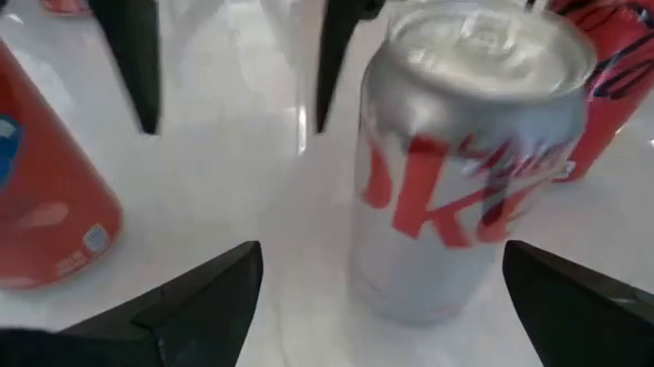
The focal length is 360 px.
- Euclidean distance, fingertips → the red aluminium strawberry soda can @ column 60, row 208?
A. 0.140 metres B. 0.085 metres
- A.
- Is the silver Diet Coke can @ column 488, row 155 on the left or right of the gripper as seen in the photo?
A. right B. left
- A.
